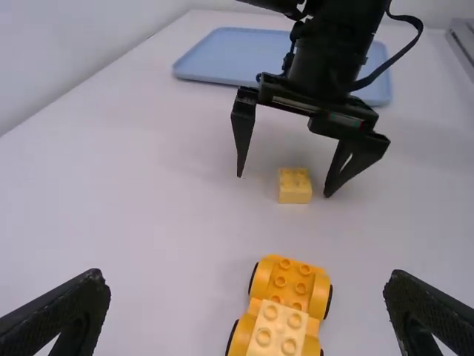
Question: What translation, sideways and vertical only, points the jaws at the paler yellow block at [277, 330]? [centimetres] Answer in JSON. Positive means right and down.
Answer: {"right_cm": 2, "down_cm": 9}

Question: How far do the arm's fingertips sit from the car at [295, 282]? [centimetres] Answer in JSON.
Answer: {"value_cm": 14}

Question: lateral offset of the small yellow block at [294, 185] from the gripper fingers? [centimetres] Answer in JSON. Count right as positive.
Answer: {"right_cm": 5}

Question: If the hand keeps moving straight where it points, how far until the fingertips are level with the paler yellow block at [277, 330]? [centimetres] Answer in JSON.
Answer: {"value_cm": 5}

Question: Determine if the end effector, advanced 10 centimeters along its pointing direction, would still be short of the small yellow block at [294, 185]. Answer in JSON.
Answer: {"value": true}

